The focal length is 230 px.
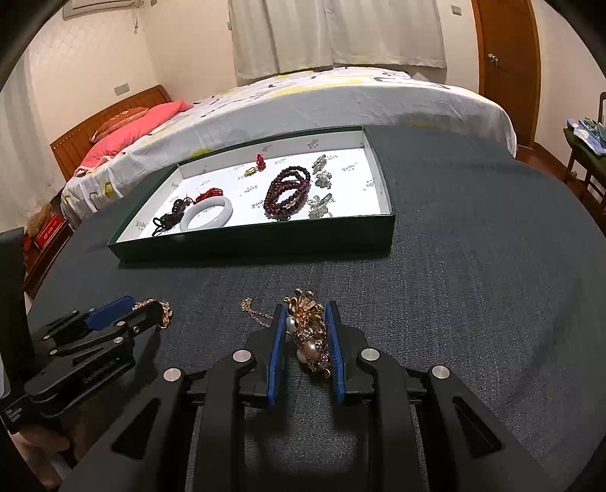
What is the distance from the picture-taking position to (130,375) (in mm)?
133

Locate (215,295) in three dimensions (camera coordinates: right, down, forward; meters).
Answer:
(-0.074, 0.033, 0.178)

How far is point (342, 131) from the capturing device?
29.5cm

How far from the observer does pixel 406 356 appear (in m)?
0.12

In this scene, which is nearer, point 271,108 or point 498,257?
point 498,257

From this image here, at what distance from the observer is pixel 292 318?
4.68 inches

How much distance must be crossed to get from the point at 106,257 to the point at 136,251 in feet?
0.42

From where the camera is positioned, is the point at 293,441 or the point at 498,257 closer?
the point at 293,441

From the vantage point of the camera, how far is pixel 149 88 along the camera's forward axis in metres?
1.36

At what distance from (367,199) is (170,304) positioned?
0.21 meters

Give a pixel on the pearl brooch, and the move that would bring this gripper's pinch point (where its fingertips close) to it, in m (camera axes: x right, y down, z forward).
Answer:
[308,333], offset (0.000, 0.004, -0.013)

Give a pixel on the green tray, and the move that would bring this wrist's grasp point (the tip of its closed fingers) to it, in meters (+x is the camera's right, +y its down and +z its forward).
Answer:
[257, 242], offset (-0.040, -0.046, 0.053)

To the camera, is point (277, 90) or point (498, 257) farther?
point (277, 90)

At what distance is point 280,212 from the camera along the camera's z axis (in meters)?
0.23

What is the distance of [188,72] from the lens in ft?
4.67

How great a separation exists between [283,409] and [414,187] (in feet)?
0.78

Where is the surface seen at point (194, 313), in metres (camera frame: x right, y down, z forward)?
(-0.091, 0.048, 0.169)

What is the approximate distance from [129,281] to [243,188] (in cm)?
18.6

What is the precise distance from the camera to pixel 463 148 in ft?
0.97
